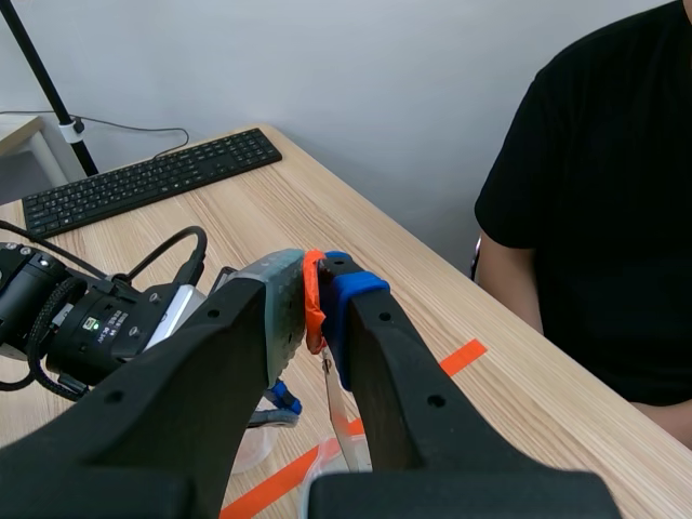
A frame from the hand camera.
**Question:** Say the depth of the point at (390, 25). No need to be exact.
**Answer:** 73 centimetres, roughly.

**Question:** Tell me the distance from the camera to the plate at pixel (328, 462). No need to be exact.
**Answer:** Close to 39 centimetres.

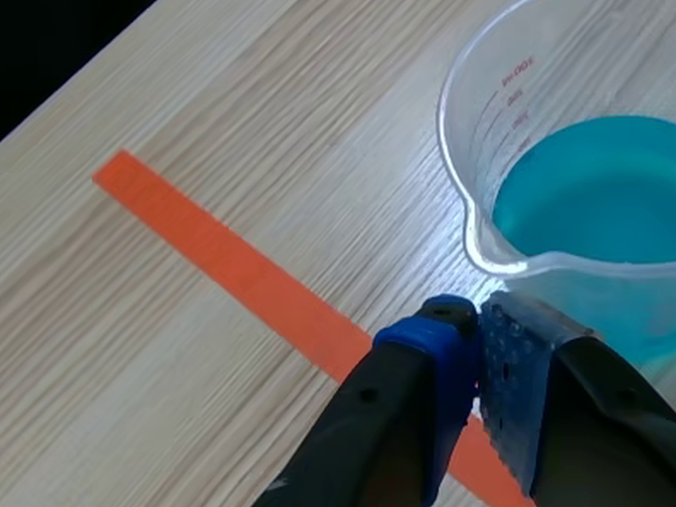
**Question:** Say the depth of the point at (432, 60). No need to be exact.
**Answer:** 30 centimetres, roughly.

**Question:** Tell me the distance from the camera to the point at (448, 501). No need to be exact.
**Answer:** Close to 21 centimetres.

